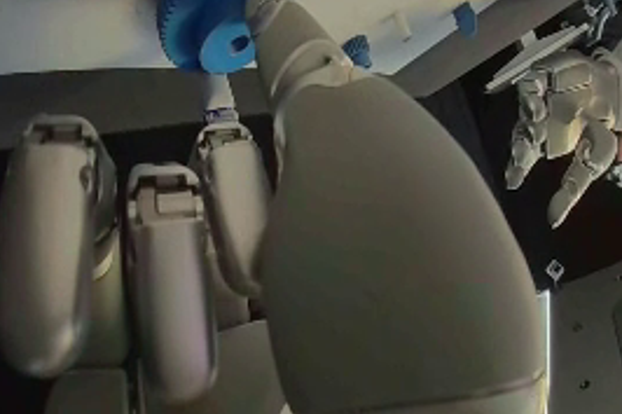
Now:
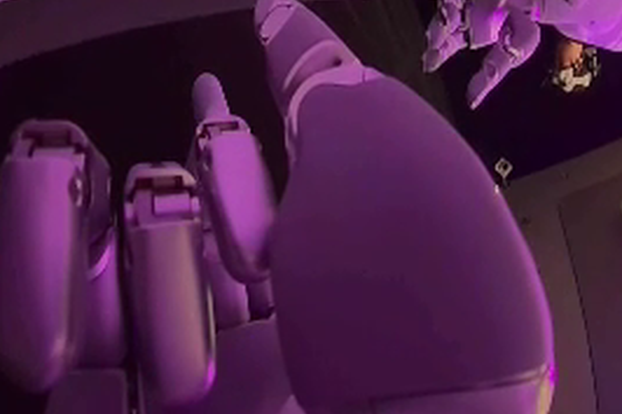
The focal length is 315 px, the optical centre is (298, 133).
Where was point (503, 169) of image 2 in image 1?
[555, 272]
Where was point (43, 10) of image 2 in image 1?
[98, 89]
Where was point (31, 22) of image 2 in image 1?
[84, 99]
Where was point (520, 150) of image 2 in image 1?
[565, 255]
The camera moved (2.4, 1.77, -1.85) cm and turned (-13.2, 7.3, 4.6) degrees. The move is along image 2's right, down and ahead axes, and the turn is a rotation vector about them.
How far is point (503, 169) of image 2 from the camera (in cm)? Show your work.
Same point in image 1: (555, 272)
Lens distortion: too large to triangulate
Depth ≈ 260.2 cm
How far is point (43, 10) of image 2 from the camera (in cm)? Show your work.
Same point in image 1: (98, 89)
Lens distortion: too large to triangulate
Depth ≈ 15.3 cm
